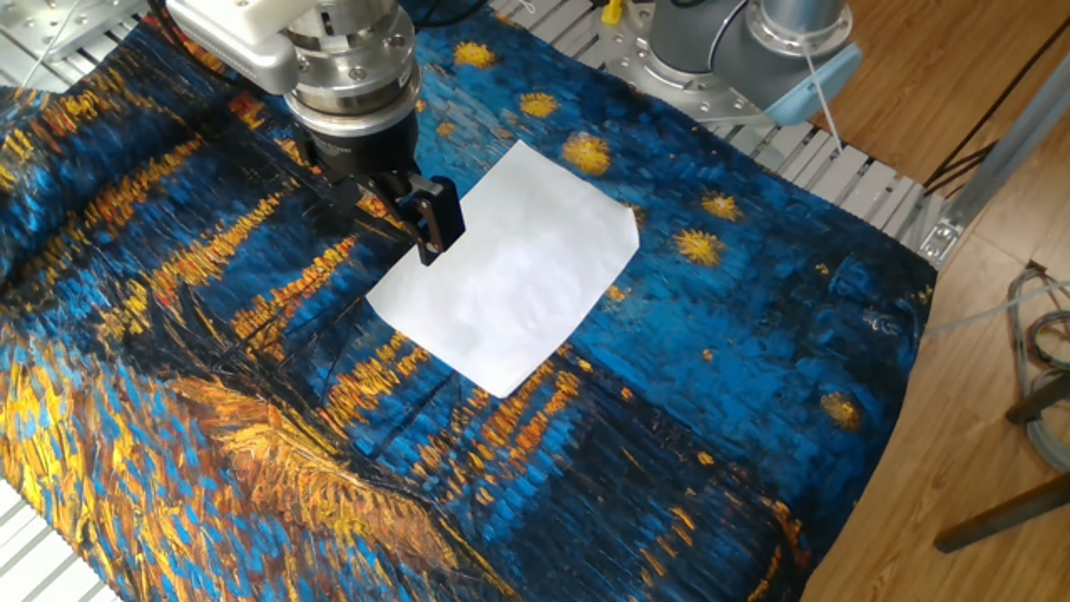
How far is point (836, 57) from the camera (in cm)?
84.4
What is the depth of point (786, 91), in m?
0.87
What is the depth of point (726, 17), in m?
0.90
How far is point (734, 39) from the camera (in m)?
0.89
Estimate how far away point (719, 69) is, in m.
0.93
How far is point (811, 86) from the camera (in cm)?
85.0
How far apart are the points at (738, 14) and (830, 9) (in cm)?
13.3
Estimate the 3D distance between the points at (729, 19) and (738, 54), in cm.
4.2
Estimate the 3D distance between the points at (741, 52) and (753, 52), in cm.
2.8
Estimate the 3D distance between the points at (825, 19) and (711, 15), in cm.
15.3
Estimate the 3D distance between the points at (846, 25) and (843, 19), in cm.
3.0
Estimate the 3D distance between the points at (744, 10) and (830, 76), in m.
0.13
